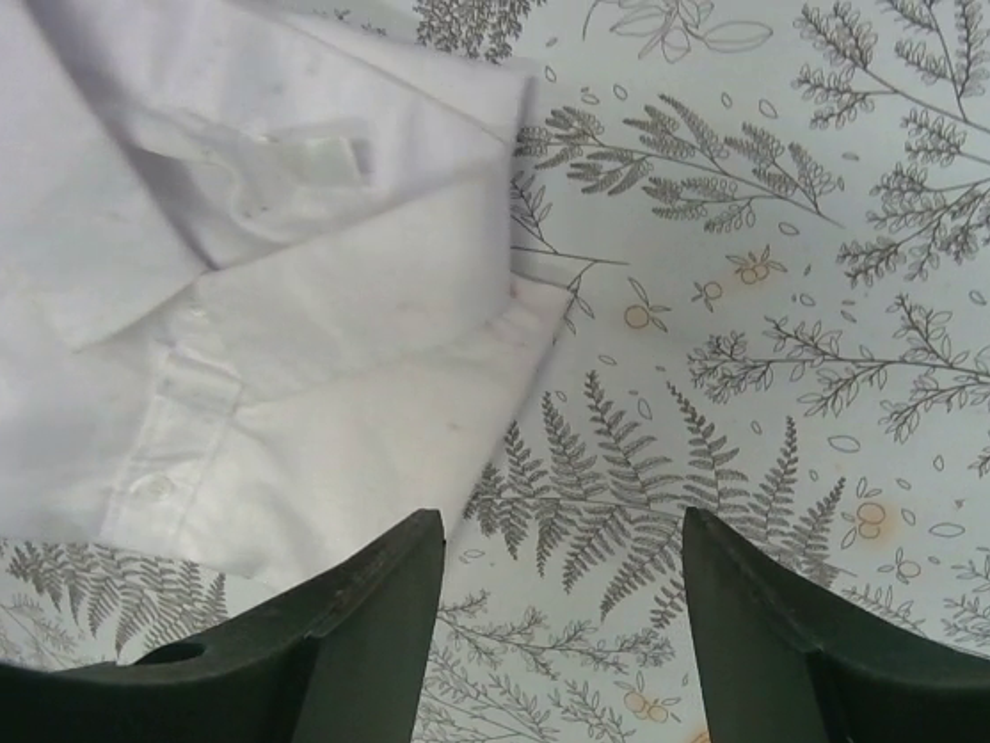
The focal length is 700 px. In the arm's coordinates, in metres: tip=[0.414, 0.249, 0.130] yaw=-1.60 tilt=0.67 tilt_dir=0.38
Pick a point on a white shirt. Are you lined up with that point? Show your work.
White shirt: pixel (272, 342)
Where the gripper would land if lowered vertically: (659, 410)
Gap right in the picture ≈ -0.130 m
Gap up in the picture ≈ 0.025 m
Picture right, in the arm's axes = (cos(yaw), sin(yaw)) = (cos(-1.60), sin(-1.60)) = (-0.029, -1.000)
Picture up, in the arm's axes = (-sin(yaw), cos(yaw)) = (1.000, -0.029)
Move = gap right × picture right + gap up × picture up = -0.130 × (-0.029, -1.000) + 0.025 × (1.000, -0.029) = (0.029, 0.129) m
Target = tip + move = (0.414, 0.249) + (0.029, 0.129) = (0.443, 0.378) m
Length of the move = √(0.029² + 0.129²) = 0.132 m
Lined up (within 0.02 m)? 0.132 ≥ 0.02, so no
